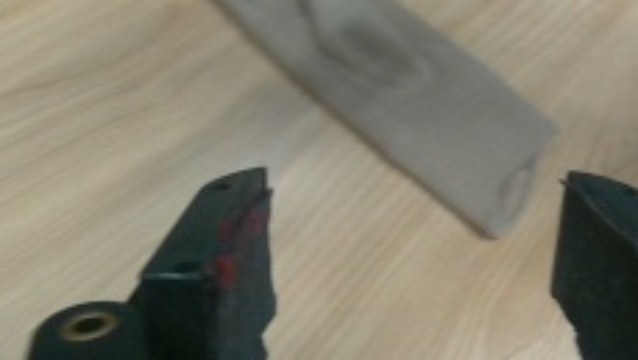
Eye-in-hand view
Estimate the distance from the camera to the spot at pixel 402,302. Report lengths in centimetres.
Close to 23.8 cm.
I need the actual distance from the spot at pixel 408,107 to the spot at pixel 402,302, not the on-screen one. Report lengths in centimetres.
About 10.8 cm, straight-line.
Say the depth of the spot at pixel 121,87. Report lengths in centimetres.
About 28.0 cm from the camera.
